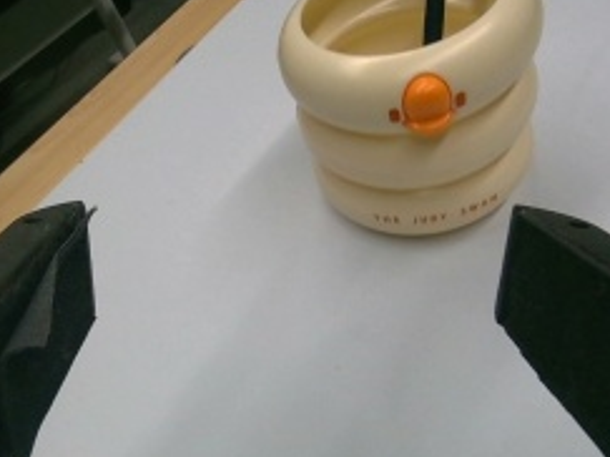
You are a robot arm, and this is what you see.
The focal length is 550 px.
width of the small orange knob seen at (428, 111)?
1.6 centimeters
